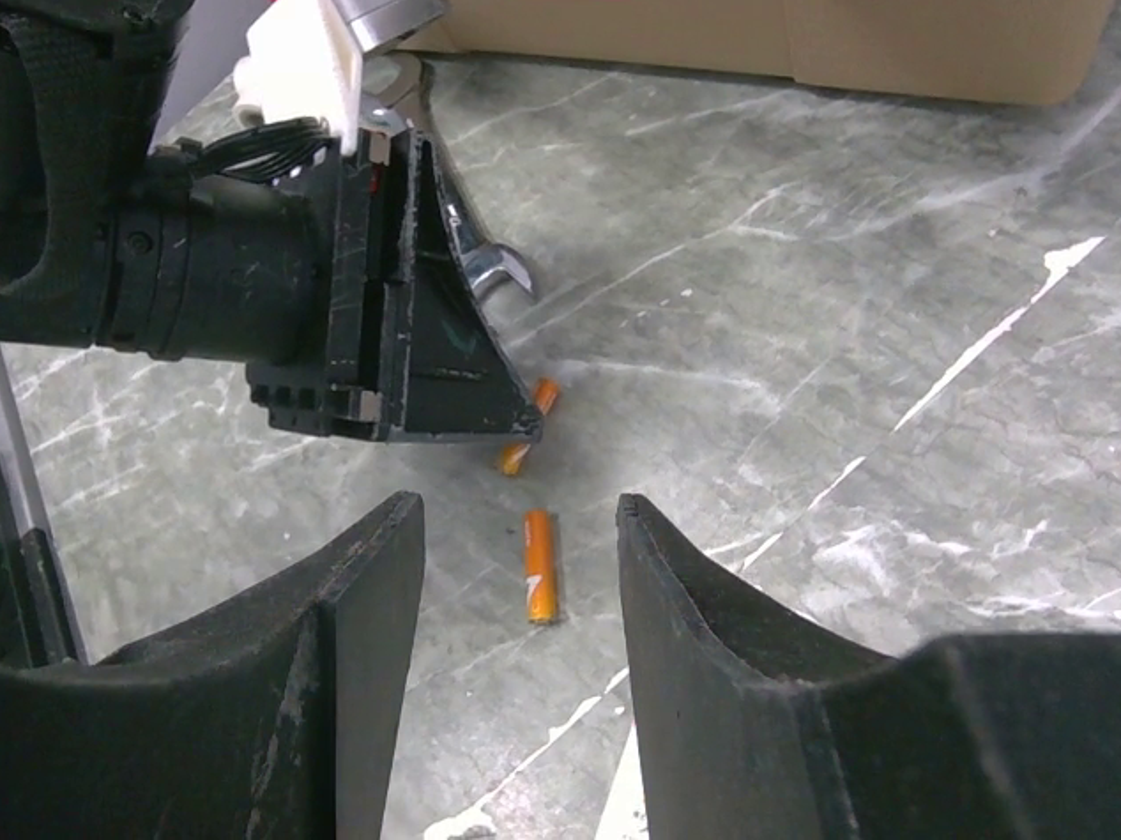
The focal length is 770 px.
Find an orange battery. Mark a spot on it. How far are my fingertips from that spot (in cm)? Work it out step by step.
Where the fingertips would meet: pixel (516, 508), depth ≈ 14.9 cm
Orange battery: pixel (540, 522), depth ≈ 29.6 cm
Ahead = object depth - fingertip depth = 29.6 - 14.9 = 14.7 cm
Right of the fingertips ≈ 0.3 cm
Down from the fingertips ≈ 2.4 cm
Distance = sqrt(ahead^2 + right^2 + down^2) = sqrt(14.7^2 + 0.3^2 + 2.4^2) = 14.9 cm
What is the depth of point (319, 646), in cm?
8.2
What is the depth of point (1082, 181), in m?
0.28
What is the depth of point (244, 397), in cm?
40.1
